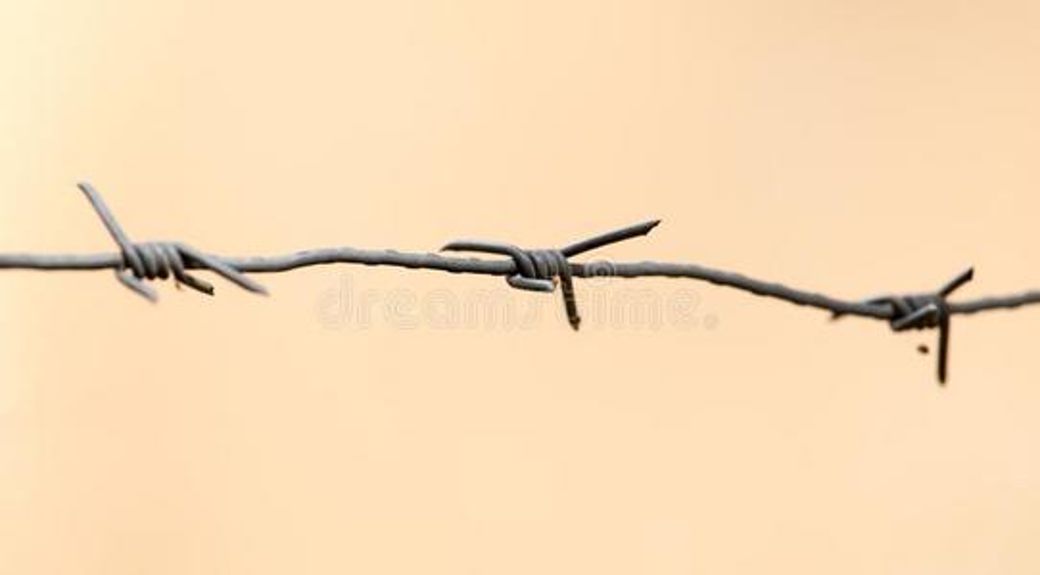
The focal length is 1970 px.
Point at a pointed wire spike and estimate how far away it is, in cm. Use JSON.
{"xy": [611, 238], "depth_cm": 40.4}
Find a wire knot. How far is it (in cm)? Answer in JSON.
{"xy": [549, 263], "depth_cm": 41.1}
